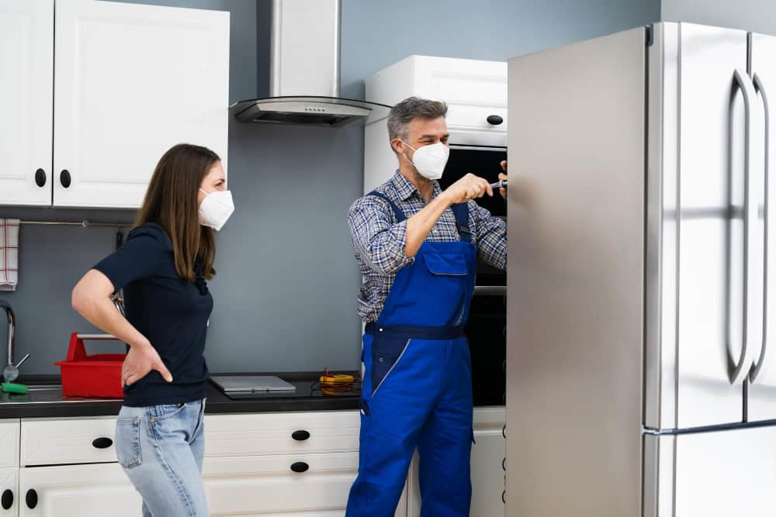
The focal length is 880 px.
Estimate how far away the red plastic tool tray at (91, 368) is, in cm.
279.3
